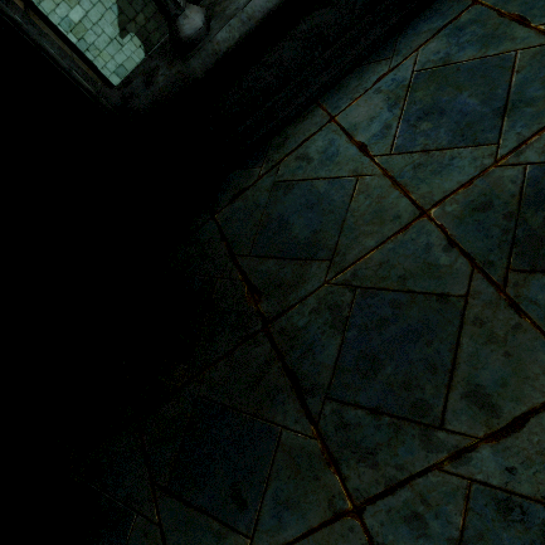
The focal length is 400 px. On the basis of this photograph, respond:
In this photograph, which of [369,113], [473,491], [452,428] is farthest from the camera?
[369,113]

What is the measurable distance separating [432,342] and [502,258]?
64cm

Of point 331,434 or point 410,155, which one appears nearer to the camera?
point 331,434

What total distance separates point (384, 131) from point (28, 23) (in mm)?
2670

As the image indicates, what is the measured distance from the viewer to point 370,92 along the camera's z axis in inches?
141

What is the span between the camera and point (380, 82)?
11.7ft

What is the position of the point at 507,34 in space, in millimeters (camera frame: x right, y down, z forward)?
(1716, -1705, 3143)

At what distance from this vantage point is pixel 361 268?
2849 millimetres

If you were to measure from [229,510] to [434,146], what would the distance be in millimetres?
2897

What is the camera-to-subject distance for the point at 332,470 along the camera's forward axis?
2316 mm

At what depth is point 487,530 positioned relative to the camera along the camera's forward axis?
1849 millimetres

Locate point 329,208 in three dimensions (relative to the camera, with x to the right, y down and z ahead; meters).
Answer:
(0.45, -0.49, 3.24)

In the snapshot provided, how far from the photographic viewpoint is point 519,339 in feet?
7.14

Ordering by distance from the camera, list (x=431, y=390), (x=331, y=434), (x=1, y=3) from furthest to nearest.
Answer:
(x=1, y=3)
(x=331, y=434)
(x=431, y=390)

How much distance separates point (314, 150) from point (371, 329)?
1.76 meters

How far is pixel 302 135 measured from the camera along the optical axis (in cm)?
377

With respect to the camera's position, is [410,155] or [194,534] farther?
[410,155]

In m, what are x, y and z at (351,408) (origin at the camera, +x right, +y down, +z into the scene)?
(0.50, 0.85, 2.43)

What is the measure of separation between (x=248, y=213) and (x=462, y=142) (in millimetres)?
1746

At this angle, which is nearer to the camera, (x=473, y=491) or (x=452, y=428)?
(x=473, y=491)

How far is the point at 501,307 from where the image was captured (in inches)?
90.2

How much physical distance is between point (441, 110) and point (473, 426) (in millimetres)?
2268

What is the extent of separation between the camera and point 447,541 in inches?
74.8
